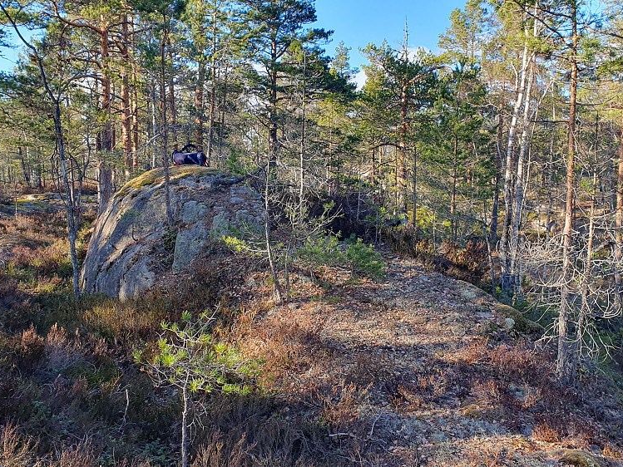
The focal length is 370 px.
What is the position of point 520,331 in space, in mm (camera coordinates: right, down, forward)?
(4649, 2195, 8140)

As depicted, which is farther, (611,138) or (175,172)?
(611,138)

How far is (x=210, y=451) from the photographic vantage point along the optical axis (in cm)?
418

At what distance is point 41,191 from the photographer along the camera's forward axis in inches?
1217

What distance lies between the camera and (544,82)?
1679 centimetres

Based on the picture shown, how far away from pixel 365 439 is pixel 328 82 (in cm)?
1425

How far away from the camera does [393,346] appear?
7.10 meters

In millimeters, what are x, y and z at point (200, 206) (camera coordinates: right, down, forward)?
(-3322, -805, 10934)

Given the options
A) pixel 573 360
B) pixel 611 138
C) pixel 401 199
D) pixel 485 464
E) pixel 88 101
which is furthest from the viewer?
pixel 611 138

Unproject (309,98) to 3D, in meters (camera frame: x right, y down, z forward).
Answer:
(-0.11, -5.91, 16.03)

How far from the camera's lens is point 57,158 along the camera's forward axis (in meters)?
12.0

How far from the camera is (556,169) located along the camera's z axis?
24.1 meters

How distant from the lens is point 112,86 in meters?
17.6

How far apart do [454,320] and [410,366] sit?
213 cm

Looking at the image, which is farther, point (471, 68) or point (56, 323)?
point (471, 68)

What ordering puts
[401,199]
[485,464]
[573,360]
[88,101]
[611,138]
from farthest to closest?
1. [611,138]
2. [401,199]
3. [88,101]
4. [573,360]
5. [485,464]

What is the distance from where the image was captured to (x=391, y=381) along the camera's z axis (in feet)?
20.4

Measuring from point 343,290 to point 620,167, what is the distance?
1304cm

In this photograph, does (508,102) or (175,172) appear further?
(508,102)

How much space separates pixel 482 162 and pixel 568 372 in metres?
9.99

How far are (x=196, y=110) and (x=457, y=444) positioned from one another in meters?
18.6

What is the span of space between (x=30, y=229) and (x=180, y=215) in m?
13.0

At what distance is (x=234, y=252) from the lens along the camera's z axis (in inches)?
388
